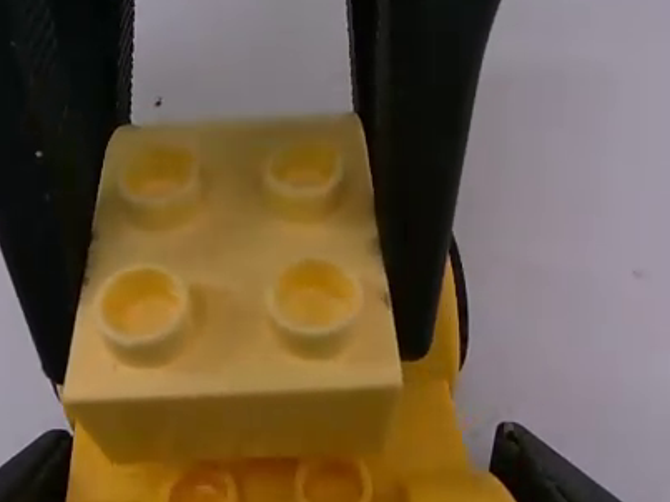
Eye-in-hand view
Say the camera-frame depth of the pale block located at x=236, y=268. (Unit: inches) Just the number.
3.0
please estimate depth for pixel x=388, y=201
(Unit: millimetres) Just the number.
70
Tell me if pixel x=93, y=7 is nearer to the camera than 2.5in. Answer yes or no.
No.
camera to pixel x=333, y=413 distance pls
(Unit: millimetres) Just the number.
72
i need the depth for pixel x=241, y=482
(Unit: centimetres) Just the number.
8.2
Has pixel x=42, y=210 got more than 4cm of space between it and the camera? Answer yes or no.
Yes.
